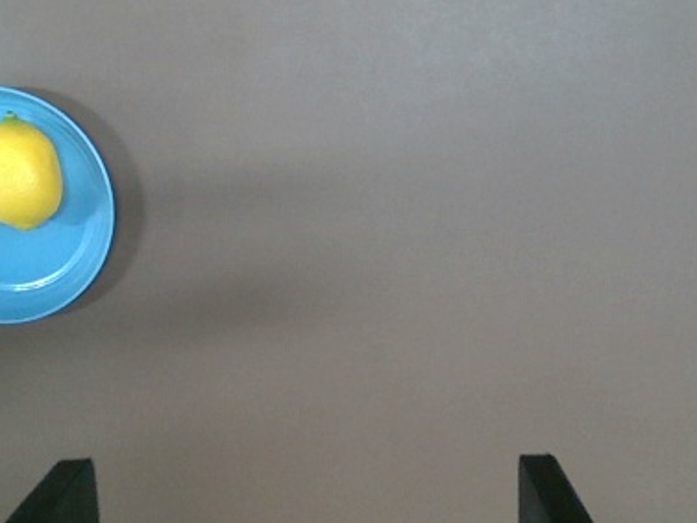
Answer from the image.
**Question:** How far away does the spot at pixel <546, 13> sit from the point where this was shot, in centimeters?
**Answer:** About 56.6 centimeters.

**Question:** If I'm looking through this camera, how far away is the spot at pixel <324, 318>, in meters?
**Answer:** About 0.627 meters.

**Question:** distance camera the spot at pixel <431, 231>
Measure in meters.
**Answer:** About 0.610 meters.

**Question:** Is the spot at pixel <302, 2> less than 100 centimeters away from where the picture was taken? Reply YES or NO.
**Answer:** YES.

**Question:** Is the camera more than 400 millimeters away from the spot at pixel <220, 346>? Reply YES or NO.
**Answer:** YES.

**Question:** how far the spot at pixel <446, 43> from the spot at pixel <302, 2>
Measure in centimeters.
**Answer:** About 12.2 centimeters.

